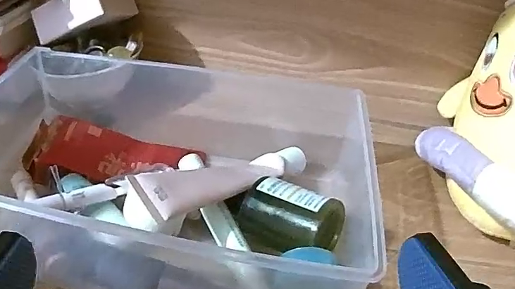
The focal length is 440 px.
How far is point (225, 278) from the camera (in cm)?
18.8
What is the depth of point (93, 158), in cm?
30.7
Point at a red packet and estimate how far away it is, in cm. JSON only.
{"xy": [87, 149], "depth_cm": 31.1}
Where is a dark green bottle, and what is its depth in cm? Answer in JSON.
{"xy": [282, 216], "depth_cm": 23.9}
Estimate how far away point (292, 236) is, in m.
0.234
